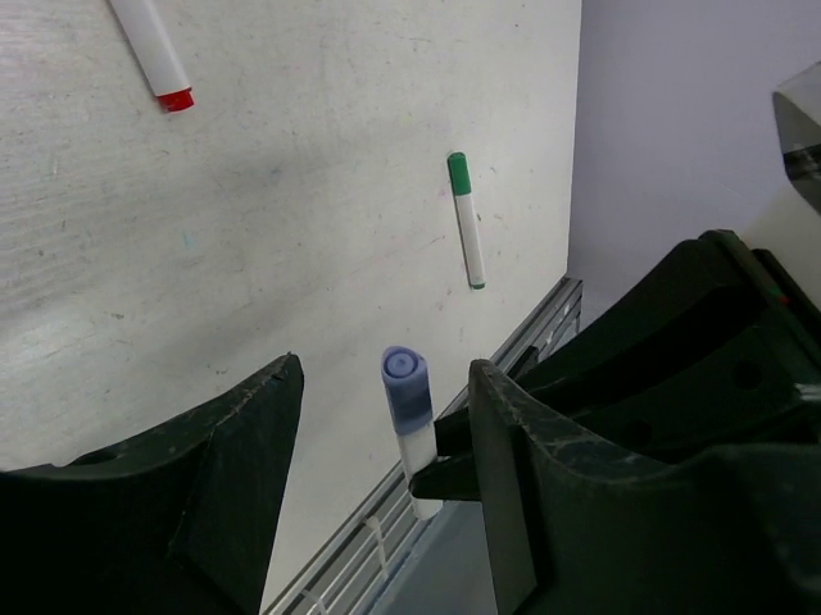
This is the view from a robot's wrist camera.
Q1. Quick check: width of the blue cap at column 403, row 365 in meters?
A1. 0.012 m

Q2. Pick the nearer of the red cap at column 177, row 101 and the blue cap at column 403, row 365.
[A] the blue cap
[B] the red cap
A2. [A] the blue cap

